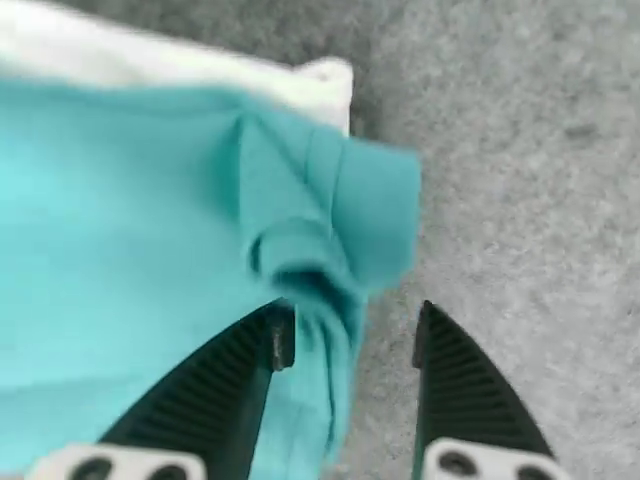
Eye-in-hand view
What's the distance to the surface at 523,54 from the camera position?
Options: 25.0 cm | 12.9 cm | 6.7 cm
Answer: 12.9 cm
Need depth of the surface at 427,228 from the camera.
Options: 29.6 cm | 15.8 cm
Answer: 15.8 cm
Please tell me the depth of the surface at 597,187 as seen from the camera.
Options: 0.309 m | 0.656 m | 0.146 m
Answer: 0.146 m
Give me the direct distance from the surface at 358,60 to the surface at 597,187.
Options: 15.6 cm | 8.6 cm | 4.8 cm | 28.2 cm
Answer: 8.6 cm
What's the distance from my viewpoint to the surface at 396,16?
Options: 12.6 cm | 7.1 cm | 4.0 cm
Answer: 12.6 cm
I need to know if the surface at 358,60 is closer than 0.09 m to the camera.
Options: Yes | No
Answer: No
